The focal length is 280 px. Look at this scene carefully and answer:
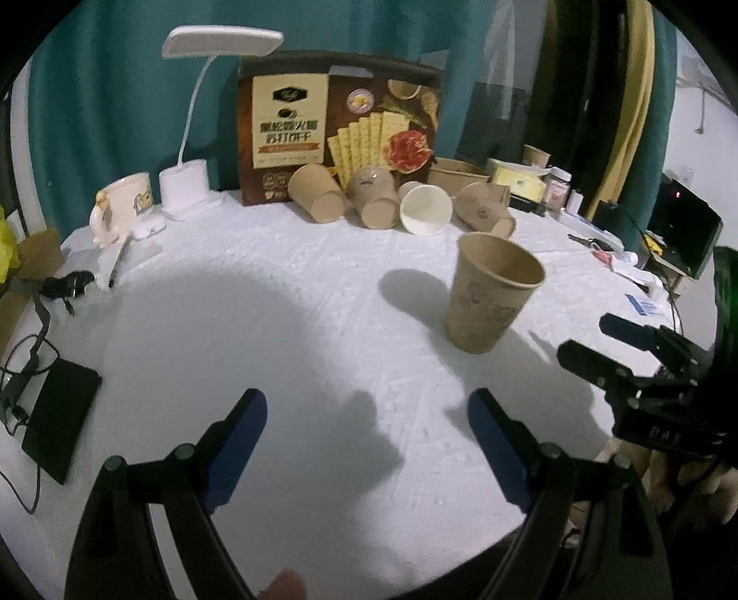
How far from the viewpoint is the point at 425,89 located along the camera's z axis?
0.35 m

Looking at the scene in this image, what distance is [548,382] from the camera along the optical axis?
8.41 inches

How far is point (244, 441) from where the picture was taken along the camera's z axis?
0.09m

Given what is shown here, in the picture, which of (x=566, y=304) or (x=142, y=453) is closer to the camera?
(x=142, y=453)

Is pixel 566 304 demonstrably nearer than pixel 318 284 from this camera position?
No

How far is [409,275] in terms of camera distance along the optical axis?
12.03 inches

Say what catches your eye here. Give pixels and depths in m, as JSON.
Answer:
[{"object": "brown paper cup", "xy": [493, 293], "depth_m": 0.181}]

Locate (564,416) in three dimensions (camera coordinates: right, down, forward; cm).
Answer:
(17.0, 8.7, 18.8)

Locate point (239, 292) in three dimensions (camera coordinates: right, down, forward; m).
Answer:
(-0.123, -0.021, 0.257)

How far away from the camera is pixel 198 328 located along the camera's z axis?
0.22 m

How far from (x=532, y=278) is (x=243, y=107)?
0.42 m

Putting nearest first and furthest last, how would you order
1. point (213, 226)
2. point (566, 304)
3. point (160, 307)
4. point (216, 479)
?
point (216, 479), point (160, 307), point (566, 304), point (213, 226)

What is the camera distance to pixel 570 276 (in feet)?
1.17

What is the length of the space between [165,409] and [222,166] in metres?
0.48

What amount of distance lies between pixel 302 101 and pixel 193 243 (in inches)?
10.09

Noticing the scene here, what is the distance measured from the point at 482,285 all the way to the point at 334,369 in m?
0.12

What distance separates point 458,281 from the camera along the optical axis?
206 millimetres

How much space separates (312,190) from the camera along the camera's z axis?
0.35 metres
